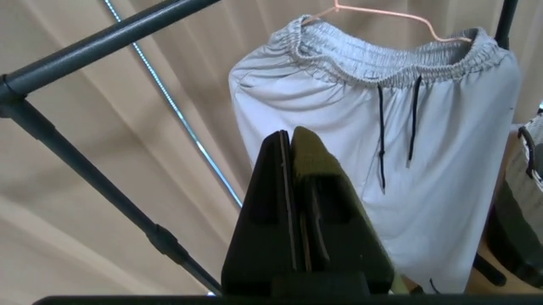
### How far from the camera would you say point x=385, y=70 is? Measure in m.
0.35 metres.

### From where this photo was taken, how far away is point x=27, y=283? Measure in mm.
725 millimetres.

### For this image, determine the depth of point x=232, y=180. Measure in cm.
71 centimetres.

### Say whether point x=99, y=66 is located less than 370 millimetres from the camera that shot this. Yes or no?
No.

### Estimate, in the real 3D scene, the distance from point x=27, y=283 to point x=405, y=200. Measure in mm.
945 millimetres.

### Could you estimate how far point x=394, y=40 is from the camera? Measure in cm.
69 centimetres.

